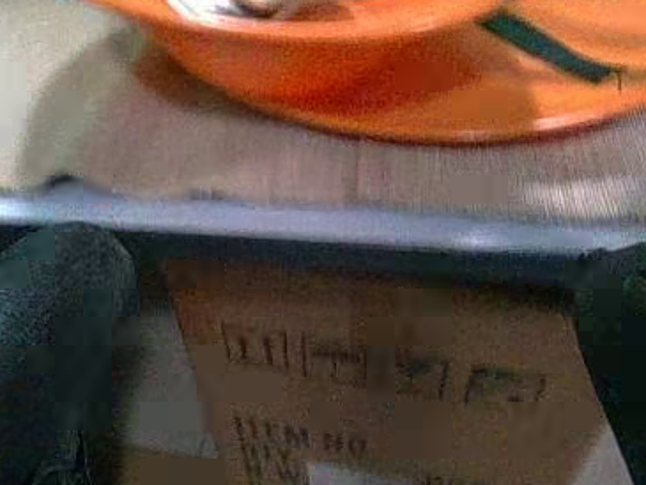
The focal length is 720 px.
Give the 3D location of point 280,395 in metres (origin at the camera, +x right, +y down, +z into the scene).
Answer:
(-0.035, 0.125, 0.597)

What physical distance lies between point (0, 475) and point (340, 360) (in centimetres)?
48.0

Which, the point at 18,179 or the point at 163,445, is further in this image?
the point at 163,445

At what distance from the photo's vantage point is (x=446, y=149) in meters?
0.263

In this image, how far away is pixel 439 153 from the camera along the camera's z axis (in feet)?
0.858

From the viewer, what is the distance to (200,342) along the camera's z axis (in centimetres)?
56.4

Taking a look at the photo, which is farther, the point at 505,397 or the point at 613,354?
the point at 505,397

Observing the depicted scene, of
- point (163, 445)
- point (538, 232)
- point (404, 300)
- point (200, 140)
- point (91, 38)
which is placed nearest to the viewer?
point (538, 232)

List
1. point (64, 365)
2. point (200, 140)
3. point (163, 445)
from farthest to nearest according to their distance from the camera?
point (163, 445)
point (200, 140)
point (64, 365)

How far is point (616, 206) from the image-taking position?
240mm

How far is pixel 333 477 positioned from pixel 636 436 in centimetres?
64.1

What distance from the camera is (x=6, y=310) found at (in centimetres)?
7.2

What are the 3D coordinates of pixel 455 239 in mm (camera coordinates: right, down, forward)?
(43, -1, 237)

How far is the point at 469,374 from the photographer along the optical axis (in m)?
0.523

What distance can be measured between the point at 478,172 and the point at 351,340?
0.285 meters

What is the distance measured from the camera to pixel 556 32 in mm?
307

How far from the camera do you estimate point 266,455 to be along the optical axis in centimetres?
69.0

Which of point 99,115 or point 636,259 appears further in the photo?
point 99,115

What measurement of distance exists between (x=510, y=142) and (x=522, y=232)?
42mm

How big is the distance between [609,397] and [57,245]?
0.070 meters

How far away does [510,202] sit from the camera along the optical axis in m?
0.243

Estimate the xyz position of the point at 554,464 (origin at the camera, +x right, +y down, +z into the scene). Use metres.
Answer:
(0.185, 0.178, 0.596)

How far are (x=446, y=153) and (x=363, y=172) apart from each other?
3.1cm
